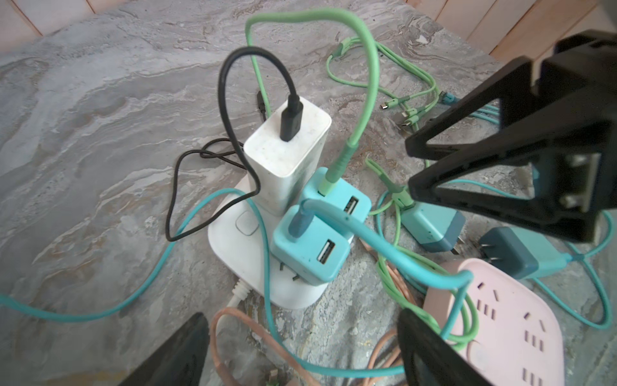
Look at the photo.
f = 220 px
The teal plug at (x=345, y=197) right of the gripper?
yep
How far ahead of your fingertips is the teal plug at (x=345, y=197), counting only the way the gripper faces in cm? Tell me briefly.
Around 5.5 cm to go.
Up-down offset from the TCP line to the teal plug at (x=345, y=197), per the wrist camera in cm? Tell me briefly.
Target offset 2.9 cm up.
